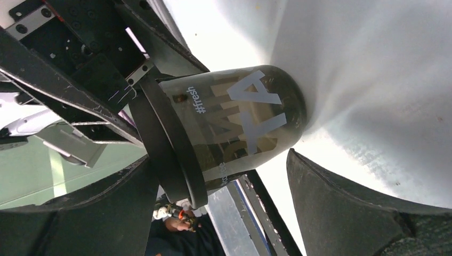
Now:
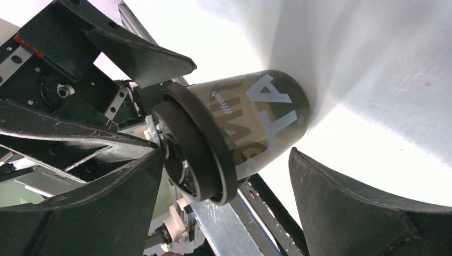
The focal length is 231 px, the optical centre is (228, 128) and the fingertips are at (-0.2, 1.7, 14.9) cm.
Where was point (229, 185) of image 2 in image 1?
[196, 189]
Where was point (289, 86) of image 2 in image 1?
[282, 85]
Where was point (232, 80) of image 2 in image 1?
[217, 75]
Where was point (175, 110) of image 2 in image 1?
[145, 106]
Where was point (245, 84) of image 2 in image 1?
[231, 80]
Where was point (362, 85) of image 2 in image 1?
[366, 102]
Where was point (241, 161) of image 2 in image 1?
[210, 166]
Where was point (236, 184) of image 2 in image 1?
[204, 188]
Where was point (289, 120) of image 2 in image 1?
[275, 124]
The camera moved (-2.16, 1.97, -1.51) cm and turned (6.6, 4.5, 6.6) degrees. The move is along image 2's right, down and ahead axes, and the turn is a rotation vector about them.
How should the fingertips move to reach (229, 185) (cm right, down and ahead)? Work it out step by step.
In image 1: (196, 189)
Lens distortion: small
Corrected for the turn = (196, 189) rotated by (-6.6, -4.5, -6.6) degrees = (185, 224)
Parallax in x = 185 - 229 = -44 px
Pixels from centre = 185 - 228 = -43 px
Depth = (focal length * move right - pixels from centre * move ahead) / parallax = (231 * (-2.16) - (-43) * (-1.51)) / (-44) = (-498.96 - 64.93) / (-44) = -563.89 / (-44) = 12.8 cm
Right of the camera = (x - centre x) * depth / focal length = (229 - 228) * 12.8 / 231 = 0.1 cm
Down from the camera = (y - centre y) * depth / focal length = (185 - 128) * 12.8 / 231 = 3.2 cm
From the fingertips = (right, down, depth) - fingertips = (0.1, 3.2, 12.8) - (-0.2, 1.7, 14.9) = (0.3, 1.5, -2.1) cm
Would the fingertips close on that exact spot? maybe
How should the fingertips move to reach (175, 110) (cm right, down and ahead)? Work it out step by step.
In image 1: (145, 106)
Lens distortion: small
Corrected for the turn = (145, 106) rotated by (-6.6, -4.5, -6.6) degrees = (124, 143)
Parallax in x = 124 - 175 = -51 px
Pixels from centre = 124 - 228 = -104 px
Depth = (focal length * move right - pixels from centre * move ahead) / parallax = (231 * (-2.16) - (-104) * (-1.51)) / (-51) = (-498.96 - 157.04) / (-51) = -656 / (-51) = 12.9 cm
Right of the camera = (x - centre x) * depth / focal length = (175 - 228) * 12.9 / 231 = -3.0 cm
Down from the camera = (y - centre y) * depth / focal length = (110 - 128) * 12.9 / 231 = -1.0 cm
From the fingertips = (right, down, depth) - fingertips = (-3.0, -1.0, 12.9) - (-0.2, 1.7, 14.9) = (-2.8, -2.7, -2.0) cm
Would the fingertips close on that exact spot? no
